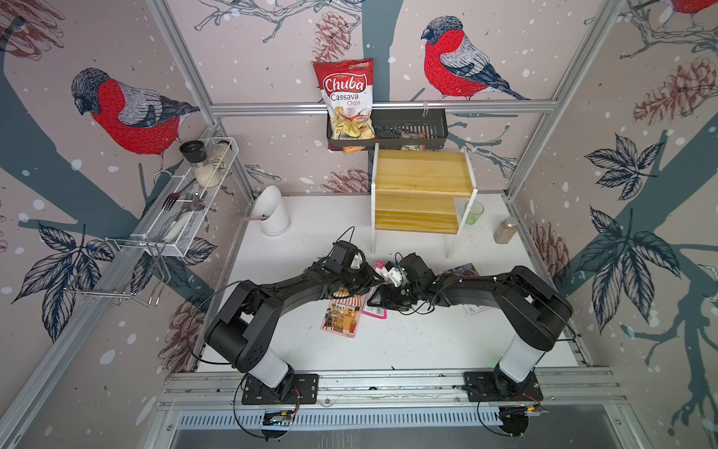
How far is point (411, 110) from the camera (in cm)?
95.8
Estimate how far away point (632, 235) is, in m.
0.704
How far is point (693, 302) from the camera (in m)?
0.574
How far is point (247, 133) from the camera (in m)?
1.060
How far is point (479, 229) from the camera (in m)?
1.107
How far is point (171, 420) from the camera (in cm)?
71.2
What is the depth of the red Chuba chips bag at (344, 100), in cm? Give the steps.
Edge pixels: (342, 60), (346, 139)
True size: about 23.6 cm
Size in pixels = sqrt((346 - 342)^2 + (139 - 60)^2) = 79 px
Focal length: about 270 px
Distance = focal length * true size / size in pixels = 270 * 23.6 / 79 = 80.7 cm
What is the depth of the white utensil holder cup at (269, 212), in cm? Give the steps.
Edge pixels: (261, 188), (277, 235)
True size: about 19.1 cm
Size in pixels = sqrt((277 - 261)^2 + (235 - 188)^2) = 50 px
Distance = focal length * true size / size in pixels = 270 * 19.1 / 50 = 103.1 cm
